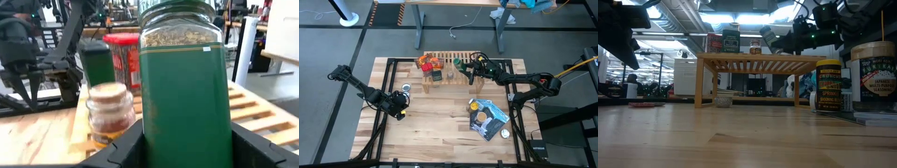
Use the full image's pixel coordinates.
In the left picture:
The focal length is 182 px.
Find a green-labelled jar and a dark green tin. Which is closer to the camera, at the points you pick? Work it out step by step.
Green-labelled jar: pixel (185, 100), depth ~ 8.3 cm
Dark green tin: pixel (97, 63), depth ~ 19.2 cm
Compare the depths: 8.3 < 19.2
Answer: green-labelled jar
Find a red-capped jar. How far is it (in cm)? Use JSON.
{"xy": [123, 55], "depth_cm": 24.7}
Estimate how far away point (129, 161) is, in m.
0.07
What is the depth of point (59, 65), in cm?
42.6
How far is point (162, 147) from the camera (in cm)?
8.1
